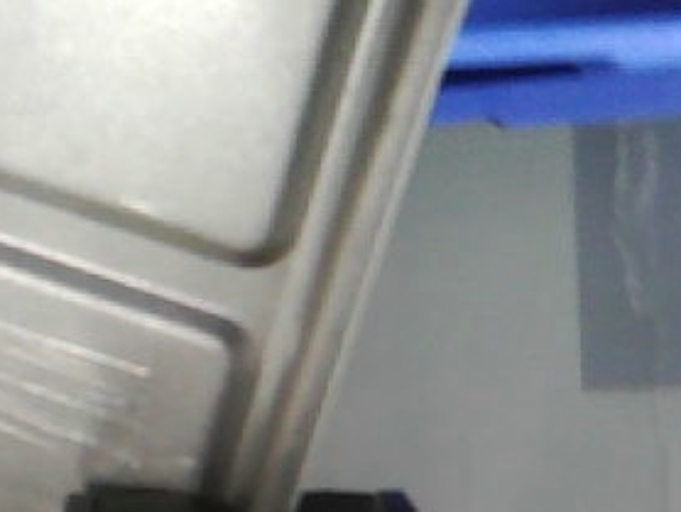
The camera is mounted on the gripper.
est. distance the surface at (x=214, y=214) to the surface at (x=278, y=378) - 17 mm
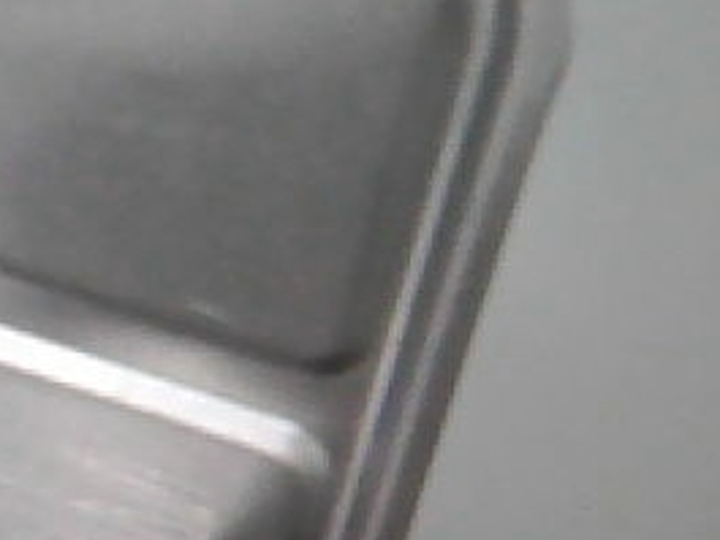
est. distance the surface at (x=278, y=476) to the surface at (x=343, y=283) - 17 mm
